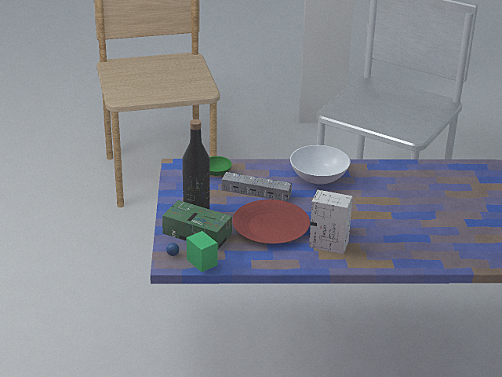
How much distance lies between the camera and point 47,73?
4.92 m

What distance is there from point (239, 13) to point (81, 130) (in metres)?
1.56

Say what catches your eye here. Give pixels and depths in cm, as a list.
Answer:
- bowl [319,163]: 303.8 cm
- box [256,186]: 287.7 cm

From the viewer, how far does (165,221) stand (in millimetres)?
2699

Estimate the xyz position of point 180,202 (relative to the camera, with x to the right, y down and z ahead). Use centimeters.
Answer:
(-19.9, 3.9, 274.9)

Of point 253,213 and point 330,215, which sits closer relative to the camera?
point 330,215

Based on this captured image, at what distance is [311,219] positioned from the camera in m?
2.63

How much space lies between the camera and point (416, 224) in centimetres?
279.1

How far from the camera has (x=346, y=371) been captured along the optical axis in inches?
123.94

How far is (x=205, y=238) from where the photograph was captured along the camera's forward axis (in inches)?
101.77

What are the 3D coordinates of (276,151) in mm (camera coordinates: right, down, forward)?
(112, -164, 4315)

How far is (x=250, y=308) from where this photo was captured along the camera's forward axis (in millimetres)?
3404

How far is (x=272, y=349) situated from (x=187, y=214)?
743 mm

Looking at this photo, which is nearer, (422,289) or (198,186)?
(198,186)

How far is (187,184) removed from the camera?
8.926ft

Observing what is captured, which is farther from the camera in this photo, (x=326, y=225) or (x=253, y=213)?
(x=253, y=213)

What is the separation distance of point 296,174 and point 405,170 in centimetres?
34.5

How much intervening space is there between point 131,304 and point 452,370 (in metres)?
1.11
